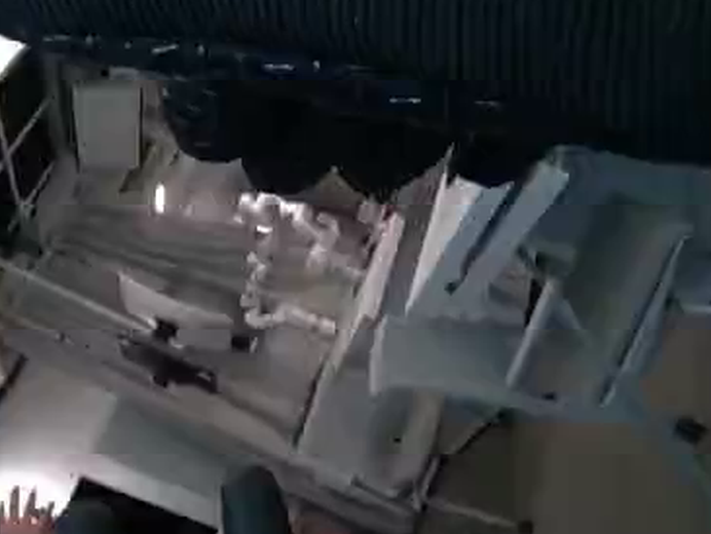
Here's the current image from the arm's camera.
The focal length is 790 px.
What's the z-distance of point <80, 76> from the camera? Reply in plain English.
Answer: The depth is 4.64 metres.
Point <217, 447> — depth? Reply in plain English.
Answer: 4.56 metres from the camera.
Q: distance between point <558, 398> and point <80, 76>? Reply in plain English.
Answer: Approximately 3.95 metres.
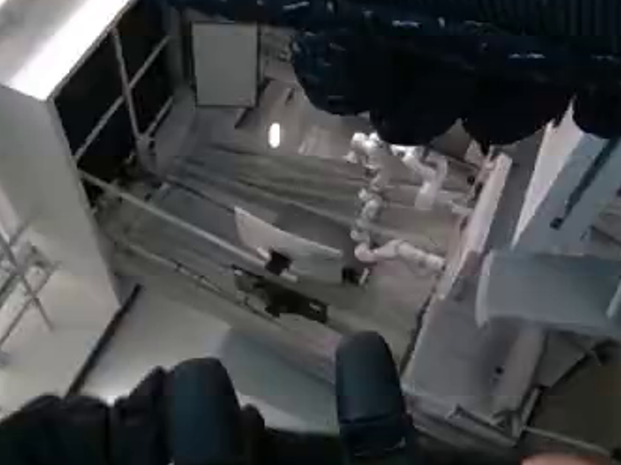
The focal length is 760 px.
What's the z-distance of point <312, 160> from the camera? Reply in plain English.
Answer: The depth is 5.09 metres.
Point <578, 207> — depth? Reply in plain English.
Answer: 1.69 metres from the camera.
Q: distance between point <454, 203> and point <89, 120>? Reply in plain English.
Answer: Approximately 2.08 metres.
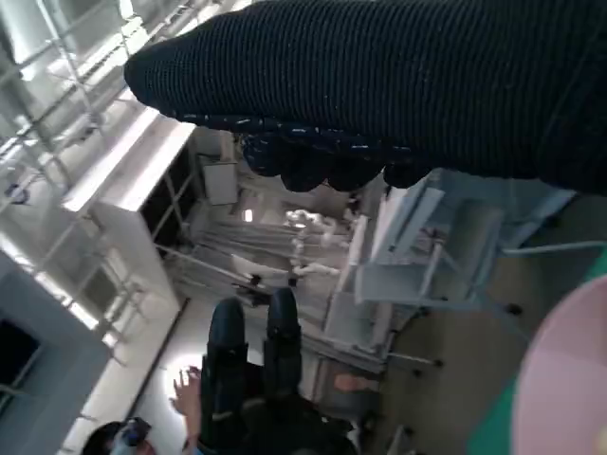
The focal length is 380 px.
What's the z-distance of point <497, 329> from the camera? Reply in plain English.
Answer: The depth is 2.13 metres.
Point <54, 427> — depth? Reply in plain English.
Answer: 3.03 metres from the camera.
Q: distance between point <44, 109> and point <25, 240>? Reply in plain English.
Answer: Approximately 0.95 metres.
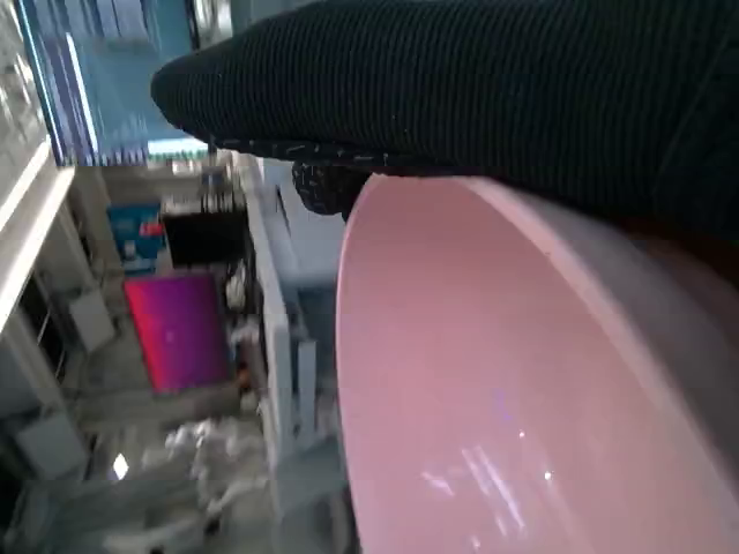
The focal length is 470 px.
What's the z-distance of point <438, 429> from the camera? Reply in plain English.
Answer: The depth is 0.17 metres.
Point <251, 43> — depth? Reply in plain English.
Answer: 0.08 metres from the camera.
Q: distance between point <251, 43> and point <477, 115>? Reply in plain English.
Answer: Approximately 0.04 metres.
